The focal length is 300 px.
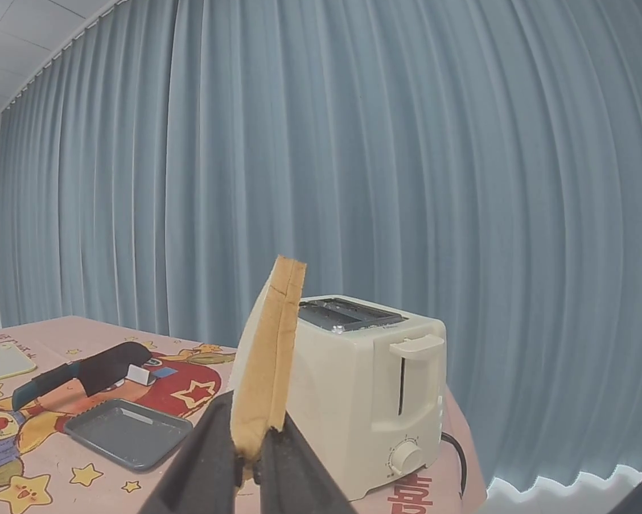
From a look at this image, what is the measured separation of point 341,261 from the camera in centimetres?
107.1

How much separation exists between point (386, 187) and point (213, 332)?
3.071ft

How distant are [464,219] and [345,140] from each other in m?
0.496

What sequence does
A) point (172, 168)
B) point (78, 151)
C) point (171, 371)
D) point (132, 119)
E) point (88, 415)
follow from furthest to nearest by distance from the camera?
point (78, 151), point (132, 119), point (172, 168), point (171, 371), point (88, 415)

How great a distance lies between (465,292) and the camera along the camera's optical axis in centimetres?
98.1

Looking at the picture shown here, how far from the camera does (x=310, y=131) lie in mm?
1104

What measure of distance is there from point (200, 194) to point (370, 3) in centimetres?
109.5

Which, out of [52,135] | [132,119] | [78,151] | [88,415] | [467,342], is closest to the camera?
[88,415]

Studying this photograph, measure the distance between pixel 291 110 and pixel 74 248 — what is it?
1693 mm

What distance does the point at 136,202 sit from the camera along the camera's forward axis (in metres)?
1.330

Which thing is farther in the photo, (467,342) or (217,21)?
(217,21)

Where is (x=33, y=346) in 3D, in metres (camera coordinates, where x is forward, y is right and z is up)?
(0.504, -0.705, -0.241)

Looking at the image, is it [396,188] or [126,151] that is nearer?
[396,188]

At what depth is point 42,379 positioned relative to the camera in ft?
0.922

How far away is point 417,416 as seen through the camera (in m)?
0.263

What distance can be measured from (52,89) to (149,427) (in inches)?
117.02

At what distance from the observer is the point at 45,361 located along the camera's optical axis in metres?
0.440

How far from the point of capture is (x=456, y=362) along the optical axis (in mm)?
1002

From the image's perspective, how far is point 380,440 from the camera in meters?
0.242

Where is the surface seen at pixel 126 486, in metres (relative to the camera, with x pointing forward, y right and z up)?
(0.206, -0.178, -0.236)

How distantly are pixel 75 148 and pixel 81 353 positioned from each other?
180.6 centimetres

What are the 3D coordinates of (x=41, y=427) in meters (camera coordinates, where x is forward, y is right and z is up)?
(0.248, -0.356, -0.240)

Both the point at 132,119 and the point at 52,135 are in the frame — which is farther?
the point at 52,135
